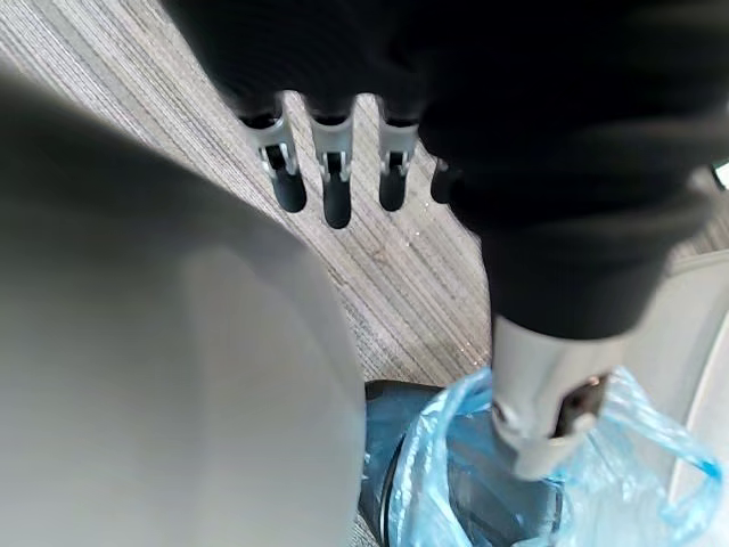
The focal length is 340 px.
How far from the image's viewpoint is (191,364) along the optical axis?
0.148 metres

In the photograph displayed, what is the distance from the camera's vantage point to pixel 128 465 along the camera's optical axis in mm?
129

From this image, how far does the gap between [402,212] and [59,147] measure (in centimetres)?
49.4

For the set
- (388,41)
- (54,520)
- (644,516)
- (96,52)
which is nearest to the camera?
(388,41)

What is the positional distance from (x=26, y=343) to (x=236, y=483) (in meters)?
0.092

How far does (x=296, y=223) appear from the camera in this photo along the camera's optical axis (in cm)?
51.4

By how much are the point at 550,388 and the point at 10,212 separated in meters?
0.139

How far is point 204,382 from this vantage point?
127 mm

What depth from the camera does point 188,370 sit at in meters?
0.148

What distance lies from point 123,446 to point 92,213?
8.9 cm

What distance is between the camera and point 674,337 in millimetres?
481

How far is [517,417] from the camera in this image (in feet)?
0.231

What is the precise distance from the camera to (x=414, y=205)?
603 mm

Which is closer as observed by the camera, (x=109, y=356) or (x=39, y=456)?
(x=39, y=456)

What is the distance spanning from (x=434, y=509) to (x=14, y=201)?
0.273 m

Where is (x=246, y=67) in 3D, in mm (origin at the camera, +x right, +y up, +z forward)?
(-25, 41, 65)

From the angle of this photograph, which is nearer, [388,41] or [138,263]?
[388,41]

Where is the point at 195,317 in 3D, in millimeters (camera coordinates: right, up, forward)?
(-66, -13, 125)

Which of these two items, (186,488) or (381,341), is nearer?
(186,488)

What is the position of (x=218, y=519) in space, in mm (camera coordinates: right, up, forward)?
(-44, -66, 95)

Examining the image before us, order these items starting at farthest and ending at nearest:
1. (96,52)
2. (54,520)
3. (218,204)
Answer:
(96,52), (218,204), (54,520)

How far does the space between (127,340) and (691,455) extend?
361 mm

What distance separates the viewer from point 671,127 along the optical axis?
0.039 meters
